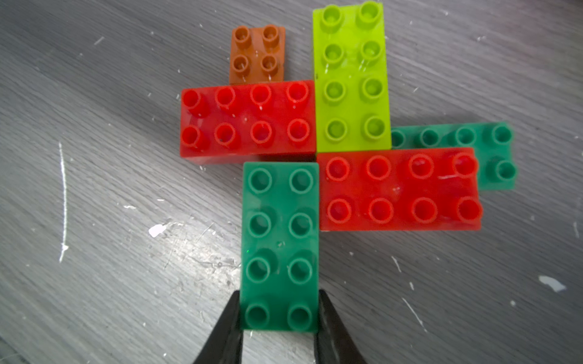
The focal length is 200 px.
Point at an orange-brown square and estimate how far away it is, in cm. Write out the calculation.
Position in the image: (257, 54)
Endpoints: (230, 54), (284, 54)
Span in the image = 284 - 230 = 54 px
Actual span: about 3.1 cm
Depth = focal length * actual span / span in the image = 200 * 3.1 / 54 = 11.5 cm
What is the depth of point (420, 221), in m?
0.081
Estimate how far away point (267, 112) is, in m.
0.092
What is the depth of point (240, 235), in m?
0.127
